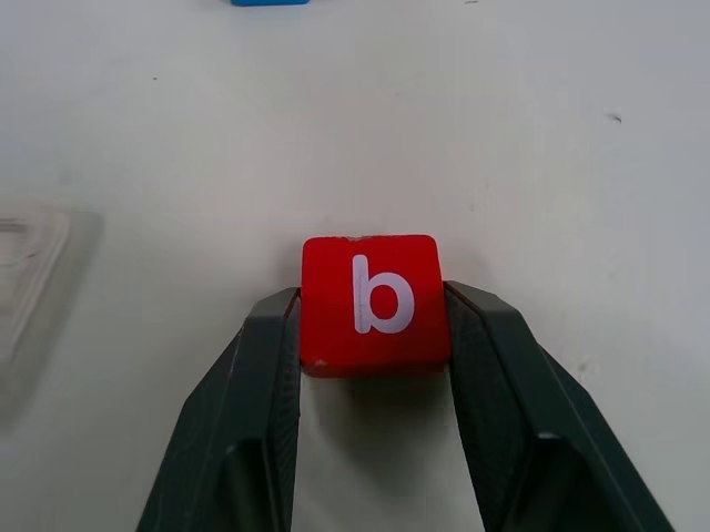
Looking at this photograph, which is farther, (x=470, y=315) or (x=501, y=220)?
(x=501, y=220)

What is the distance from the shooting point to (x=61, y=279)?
0.350ft

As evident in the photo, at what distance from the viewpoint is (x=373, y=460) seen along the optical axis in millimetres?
93

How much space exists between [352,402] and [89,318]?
0.212 feet

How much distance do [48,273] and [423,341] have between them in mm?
92

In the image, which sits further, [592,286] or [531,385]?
[592,286]

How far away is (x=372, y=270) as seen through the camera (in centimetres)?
9.6

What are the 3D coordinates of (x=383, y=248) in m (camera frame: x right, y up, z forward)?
(0.008, 0.004, 0.099)

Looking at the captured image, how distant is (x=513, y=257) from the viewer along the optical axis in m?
0.114

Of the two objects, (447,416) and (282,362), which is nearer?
(282,362)

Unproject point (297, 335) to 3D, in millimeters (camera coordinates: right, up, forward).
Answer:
(-10, -14, 86)

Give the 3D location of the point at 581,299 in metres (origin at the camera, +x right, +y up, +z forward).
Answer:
(0.058, -0.009, 0.109)

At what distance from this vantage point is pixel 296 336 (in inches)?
3.34

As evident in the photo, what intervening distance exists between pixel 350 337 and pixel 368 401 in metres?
0.020

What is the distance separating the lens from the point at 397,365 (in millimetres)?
87

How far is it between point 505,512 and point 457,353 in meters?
0.029

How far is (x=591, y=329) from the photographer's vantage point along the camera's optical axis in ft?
0.345

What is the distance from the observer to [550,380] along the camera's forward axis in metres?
0.063

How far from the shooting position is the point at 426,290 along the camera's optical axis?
3.72 inches

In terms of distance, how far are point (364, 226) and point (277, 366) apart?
58 millimetres
